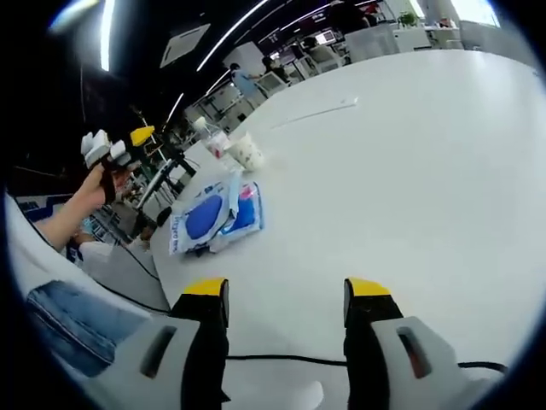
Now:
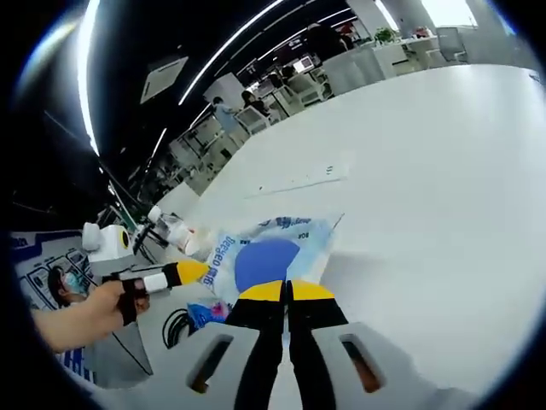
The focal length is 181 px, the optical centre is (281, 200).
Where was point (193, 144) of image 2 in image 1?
[208, 110]
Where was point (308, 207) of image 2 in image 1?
[326, 121]
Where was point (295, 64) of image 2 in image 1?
[317, 36]
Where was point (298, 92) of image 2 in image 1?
[318, 62]
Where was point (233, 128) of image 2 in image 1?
[252, 93]
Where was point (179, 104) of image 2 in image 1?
[197, 70]
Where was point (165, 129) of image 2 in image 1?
[182, 94]
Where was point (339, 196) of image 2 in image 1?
[350, 112]
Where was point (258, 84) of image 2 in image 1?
[278, 54]
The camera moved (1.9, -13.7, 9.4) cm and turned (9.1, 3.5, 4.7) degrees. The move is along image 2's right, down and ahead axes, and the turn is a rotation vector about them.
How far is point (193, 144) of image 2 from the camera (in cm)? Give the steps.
In image 1: (208, 110)
Lens distortion: too large to triangulate
Estimated depth ~ 498.5 cm
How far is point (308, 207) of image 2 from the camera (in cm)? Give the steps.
In image 1: (326, 121)
Lens distortion: too large to triangulate
Estimated depth ~ 30.9 cm
